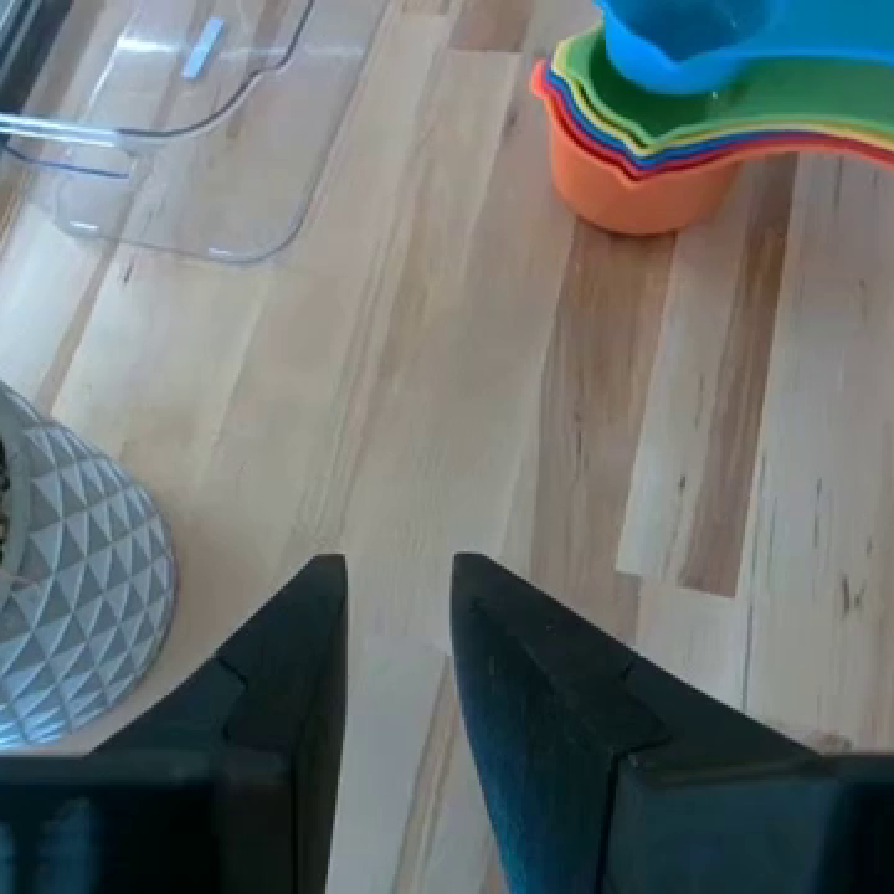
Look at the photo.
The blue measuring cup at (684, 40) lies roughly 10.8 in from the fingertips.
The separation between the fingertips and the orange cup at (651, 207) measures 11.0 in.
